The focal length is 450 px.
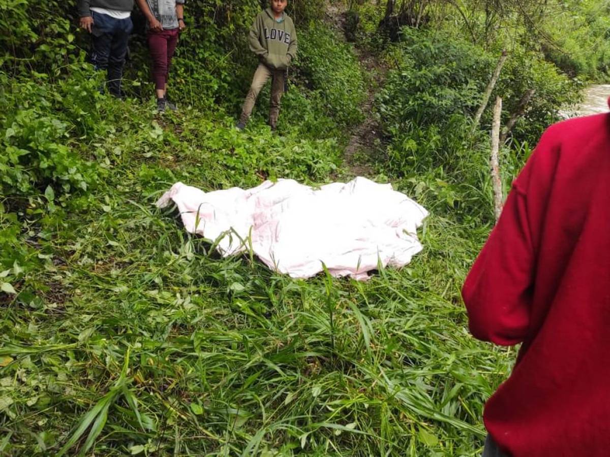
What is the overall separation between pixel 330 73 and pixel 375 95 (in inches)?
46.3

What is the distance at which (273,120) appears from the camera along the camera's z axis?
546cm

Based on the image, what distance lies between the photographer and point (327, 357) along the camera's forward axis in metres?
2.31

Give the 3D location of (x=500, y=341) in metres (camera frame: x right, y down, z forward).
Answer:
(0.44, 0.25, 1.00)

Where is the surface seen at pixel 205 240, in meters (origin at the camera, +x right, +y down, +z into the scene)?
(-0.68, 0.09, 3.07)

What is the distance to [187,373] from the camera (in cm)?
209

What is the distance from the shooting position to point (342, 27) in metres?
10.3

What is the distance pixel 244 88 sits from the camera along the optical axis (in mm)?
5789

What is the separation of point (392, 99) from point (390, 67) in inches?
156

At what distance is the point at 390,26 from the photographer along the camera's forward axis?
1033 centimetres

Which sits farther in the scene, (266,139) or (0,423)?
(266,139)

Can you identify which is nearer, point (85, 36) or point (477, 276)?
point (477, 276)

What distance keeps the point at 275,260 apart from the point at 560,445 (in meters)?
2.20

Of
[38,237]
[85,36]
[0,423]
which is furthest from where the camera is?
[85,36]

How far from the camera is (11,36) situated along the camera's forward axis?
370 cm

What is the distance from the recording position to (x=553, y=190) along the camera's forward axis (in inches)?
33.5

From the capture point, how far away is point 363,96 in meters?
7.72

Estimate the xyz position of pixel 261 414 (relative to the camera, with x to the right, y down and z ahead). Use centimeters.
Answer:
(-20, 85, 205)

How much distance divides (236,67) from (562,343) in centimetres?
562

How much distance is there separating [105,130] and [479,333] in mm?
3702

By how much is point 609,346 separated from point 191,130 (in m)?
4.36

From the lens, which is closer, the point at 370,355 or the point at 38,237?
the point at 370,355

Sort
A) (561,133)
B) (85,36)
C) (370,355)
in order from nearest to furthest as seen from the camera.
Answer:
1. (561,133)
2. (370,355)
3. (85,36)
